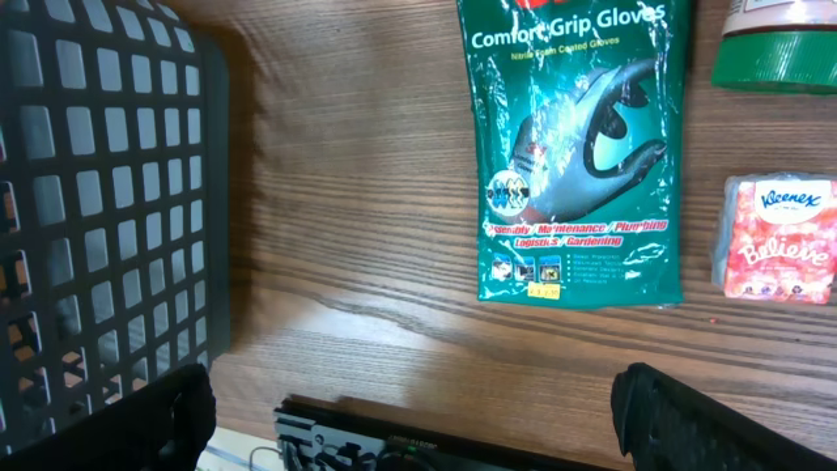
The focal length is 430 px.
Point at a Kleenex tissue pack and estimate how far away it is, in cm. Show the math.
Pixel: (778, 242)
Endpoints: (774, 300), (777, 176)
Span in pixels = sqrt((777 - 774)^2 + (300 - 176)^2) = 124 px
Physical span ≈ 7.4 cm
Distance = focal length * physical span / span in pixels = 430 * 7.4 / 124 = 25.7 cm
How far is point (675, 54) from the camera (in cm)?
24.8
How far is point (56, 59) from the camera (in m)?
0.221
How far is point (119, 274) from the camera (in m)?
0.282
